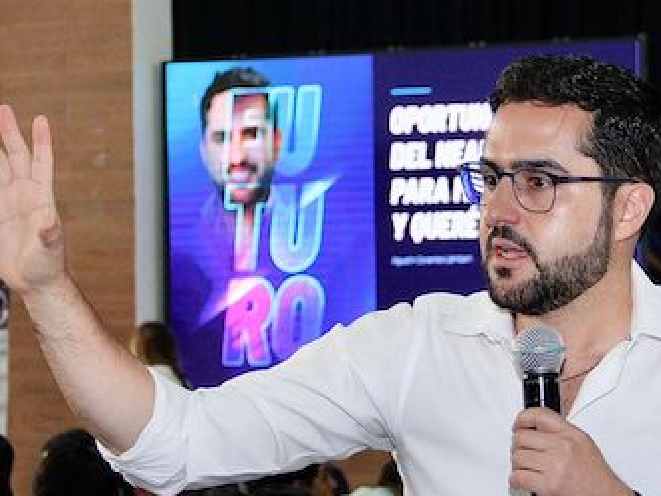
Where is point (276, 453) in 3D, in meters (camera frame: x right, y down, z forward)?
(-0.06, 0.22, 2.30)

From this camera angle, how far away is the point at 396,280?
1014cm

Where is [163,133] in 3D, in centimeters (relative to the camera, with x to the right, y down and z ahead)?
(-85, -58, 1091)

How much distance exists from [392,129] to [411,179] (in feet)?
0.89

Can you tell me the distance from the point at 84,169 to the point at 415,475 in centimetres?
872

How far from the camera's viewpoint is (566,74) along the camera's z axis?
7.50 ft

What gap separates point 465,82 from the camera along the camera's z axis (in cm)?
1000

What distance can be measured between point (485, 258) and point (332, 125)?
8.09m

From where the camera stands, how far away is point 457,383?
90.5 inches

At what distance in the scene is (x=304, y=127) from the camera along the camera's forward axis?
411 inches

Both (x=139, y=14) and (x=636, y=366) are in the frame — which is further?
(x=139, y=14)

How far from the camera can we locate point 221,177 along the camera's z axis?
10.6 m

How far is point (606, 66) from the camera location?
232 centimetres

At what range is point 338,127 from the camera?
10331mm

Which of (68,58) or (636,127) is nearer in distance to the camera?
(636,127)

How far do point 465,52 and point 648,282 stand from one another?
770 cm

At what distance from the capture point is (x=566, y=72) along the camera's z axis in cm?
229

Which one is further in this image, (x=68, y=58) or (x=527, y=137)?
(x=68, y=58)

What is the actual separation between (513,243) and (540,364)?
16 cm

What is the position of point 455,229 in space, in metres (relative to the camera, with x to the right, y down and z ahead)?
(0.60, -0.09, 10.05)

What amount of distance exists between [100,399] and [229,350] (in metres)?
8.44
